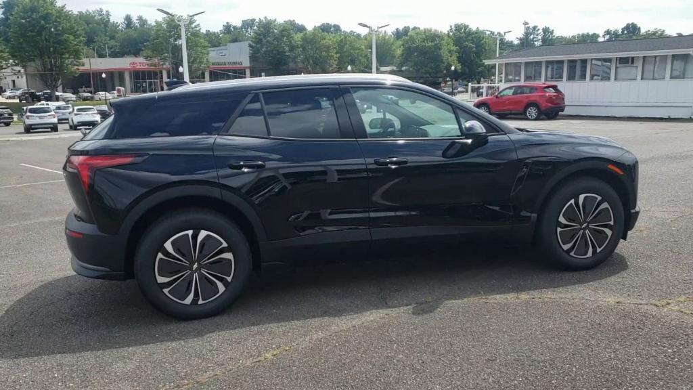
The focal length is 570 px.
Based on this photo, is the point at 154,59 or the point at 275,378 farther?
the point at 154,59

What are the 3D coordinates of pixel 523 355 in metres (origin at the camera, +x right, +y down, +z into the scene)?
(1.04, 0.94, 3.39)

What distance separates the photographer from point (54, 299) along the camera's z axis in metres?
4.59

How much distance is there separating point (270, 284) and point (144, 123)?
1664mm

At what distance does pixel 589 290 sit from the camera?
14.4 feet

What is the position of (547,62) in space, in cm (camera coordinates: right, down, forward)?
(1077, -710, 3081)

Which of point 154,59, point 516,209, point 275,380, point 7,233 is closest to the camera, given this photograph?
point 275,380

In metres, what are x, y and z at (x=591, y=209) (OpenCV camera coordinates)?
(2.03, 0.12, 4.74)

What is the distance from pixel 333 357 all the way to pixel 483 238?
5.94ft

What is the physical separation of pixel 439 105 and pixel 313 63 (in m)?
77.3

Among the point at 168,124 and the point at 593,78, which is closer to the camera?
the point at 168,124

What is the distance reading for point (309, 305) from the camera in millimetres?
4316

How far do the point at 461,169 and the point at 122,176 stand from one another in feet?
8.19

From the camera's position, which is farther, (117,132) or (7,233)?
(7,233)

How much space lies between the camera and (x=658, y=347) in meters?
3.43

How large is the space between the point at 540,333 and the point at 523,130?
204 cm

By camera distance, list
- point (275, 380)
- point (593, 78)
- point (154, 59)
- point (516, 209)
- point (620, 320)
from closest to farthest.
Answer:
1. point (275, 380)
2. point (620, 320)
3. point (516, 209)
4. point (593, 78)
5. point (154, 59)

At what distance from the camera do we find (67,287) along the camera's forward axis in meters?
4.88

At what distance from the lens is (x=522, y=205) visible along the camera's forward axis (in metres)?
4.67

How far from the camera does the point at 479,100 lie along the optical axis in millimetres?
29125

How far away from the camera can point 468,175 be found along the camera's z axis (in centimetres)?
452

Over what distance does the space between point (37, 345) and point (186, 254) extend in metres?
1.10

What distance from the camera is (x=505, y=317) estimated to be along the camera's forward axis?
3.91 m
